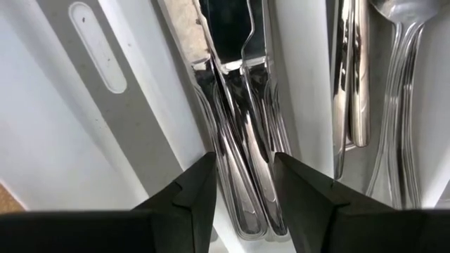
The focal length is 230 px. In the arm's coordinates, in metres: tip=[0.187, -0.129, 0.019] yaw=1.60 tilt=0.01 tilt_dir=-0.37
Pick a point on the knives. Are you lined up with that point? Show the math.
Knives: pixel (242, 126)
Going straight down, the gripper lands at: (244, 158)
Error right in the image: about -0.003 m
Error up in the image: about 0.017 m
Image right, in the arm's axes = (cos(yaw), sin(yaw)) = (cos(1.60), sin(1.60)) = (-0.029, 1.000)
Image up, in the arm's axes = (-sin(yaw), cos(yaw)) = (-1.000, -0.029)
Move = error right * image right + error up * image up = -0.003 * (-0.029, 1.000) + 0.017 * (-1.000, -0.029) = (-0.017, -0.003) m
Target = tip + move = (0.187, -0.129) + (-0.017, -0.003) = (0.170, -0.132) m
Length of the move = sqrt((-0.017)^2 + (-0.003)^2) = 0.017 m
Lined up (within 0.02 m)? 0.017 < 0.02, so yes
